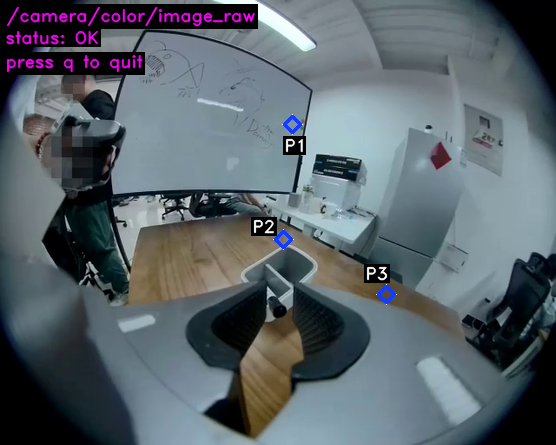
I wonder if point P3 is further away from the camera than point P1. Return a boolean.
false
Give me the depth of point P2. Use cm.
51.1 cm, roughly.
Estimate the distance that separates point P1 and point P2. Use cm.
It comes to 84.9 cm.
